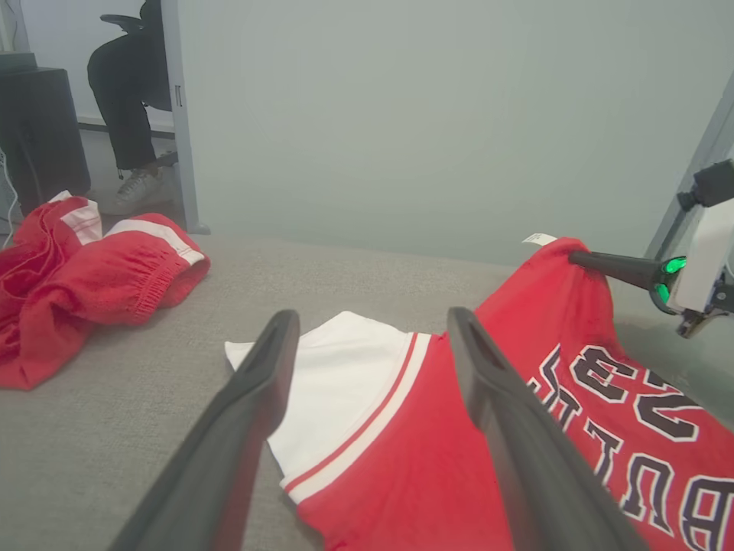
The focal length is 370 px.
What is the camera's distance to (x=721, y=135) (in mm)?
677

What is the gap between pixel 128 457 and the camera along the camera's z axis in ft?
0.675

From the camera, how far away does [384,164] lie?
73.9 centimetres

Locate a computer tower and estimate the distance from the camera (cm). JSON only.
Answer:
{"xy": [37, 129], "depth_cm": 123.8}

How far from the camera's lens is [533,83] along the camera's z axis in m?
0.661

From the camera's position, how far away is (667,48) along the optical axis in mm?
621

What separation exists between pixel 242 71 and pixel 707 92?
837 mm

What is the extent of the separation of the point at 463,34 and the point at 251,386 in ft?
2.381

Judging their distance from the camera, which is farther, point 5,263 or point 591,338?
point 591,338

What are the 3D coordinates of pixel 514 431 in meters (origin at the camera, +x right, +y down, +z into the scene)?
(0.027, 0.029, 0.066)

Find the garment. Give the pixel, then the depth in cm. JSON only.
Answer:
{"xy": [426, 459], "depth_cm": 21.0}

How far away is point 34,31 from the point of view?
8.286 feet

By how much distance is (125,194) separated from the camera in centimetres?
151.0

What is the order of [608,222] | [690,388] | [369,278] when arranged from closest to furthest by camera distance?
[690,388]
[369,278]
[608,222]

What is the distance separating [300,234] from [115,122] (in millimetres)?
1062

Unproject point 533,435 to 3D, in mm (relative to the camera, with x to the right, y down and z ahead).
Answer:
(30, 29, 64)

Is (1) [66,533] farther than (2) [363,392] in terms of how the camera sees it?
No

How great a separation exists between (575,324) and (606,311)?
0.033m

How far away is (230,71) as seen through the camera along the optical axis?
0.682m
